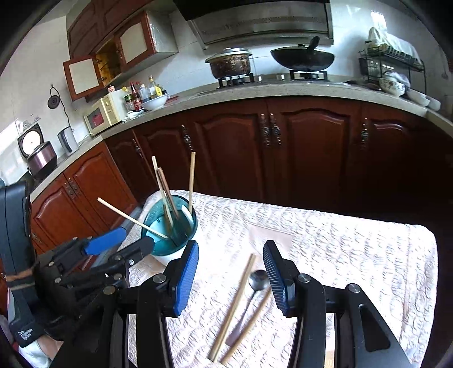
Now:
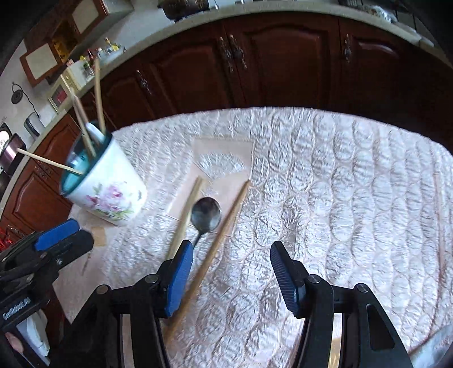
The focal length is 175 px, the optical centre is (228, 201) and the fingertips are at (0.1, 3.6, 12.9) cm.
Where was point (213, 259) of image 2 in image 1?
[263, 307]
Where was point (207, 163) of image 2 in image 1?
[260, 244]
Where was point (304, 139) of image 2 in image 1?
[324, 237]
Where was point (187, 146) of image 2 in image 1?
[244, 228]
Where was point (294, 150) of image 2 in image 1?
[317, 243]
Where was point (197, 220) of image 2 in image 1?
[254, 283]
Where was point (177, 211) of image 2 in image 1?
[237, 275]
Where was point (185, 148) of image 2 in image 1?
[242, 229]
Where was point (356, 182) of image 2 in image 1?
[350, 263]
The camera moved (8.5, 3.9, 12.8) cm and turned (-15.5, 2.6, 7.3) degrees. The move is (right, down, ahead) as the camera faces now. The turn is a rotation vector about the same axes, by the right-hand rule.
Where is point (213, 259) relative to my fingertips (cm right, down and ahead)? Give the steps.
In image 1: (263, 307)
Lens distortion: too large to triangulate
Estimated depth ≈ 17.9 cm
Right of the camera ≈ -1.6 cm
Down from the camera ≈ 6.2 cm
Offset = (right, down, depth) − fingertips = (-1.6, 6.2, 17.9) − (0.1, 3.6, 12.9) = (-1.7, 2.6, 5.0) cm
If I closed now, would that point be between the fingertips? no
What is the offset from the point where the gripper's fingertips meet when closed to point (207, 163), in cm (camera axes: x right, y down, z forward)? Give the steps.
In image 1: (260, 244)
Lens distortion: small
Corrected for the turn = (260, 244) rotated by (15.5, -2.6, -7.3) degrees = (253, 192)
Shift in x = 253 − 207 = 46 px
Pixels from centre = 253 − 228 = 25 px
Depth = (focal length × move right − pixels from centre × move ahead) ÷ shift = (175 × 8.5 − 25 × 12.8) ÷ 46 = (1487.5 − 320) ÷ 46 = 1167.5 ÷ 46 = 25.4 cm
Right of the camera = (x − centre x) × depth ÷ focal length = (207 − 228) × 25.4 ÷ 175 = -3.0 cm
Down from the camera = (y − centre y) × depth ÷ focal length = (163 − 201) × 25.4 ÷ 175 = -5.5 cm
Offset = (right, down, depth) − fingertips = (-3.0, -5.5, 25.4) − (0.1, 3.6, 12.9) = (-3.1, -9.1, 12.5) cm
If I closed now, would that point be between the fingertips? no
